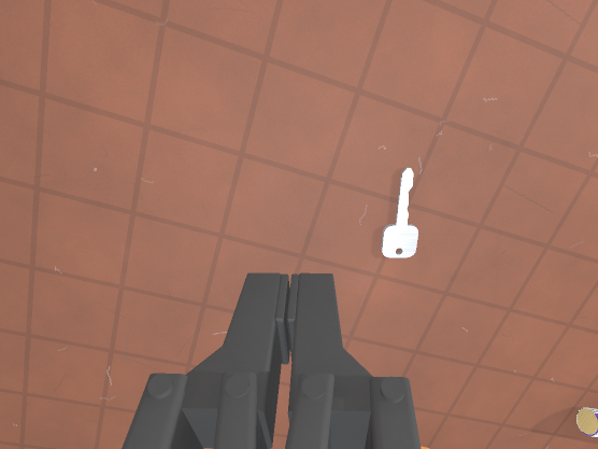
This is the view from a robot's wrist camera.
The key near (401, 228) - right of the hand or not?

yes

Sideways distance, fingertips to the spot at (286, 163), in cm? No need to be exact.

1 cm to the left

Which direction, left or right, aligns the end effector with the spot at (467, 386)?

right

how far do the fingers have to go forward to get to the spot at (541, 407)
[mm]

58 mm

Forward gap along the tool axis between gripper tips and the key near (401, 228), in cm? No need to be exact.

9 cm

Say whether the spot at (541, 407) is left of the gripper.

no

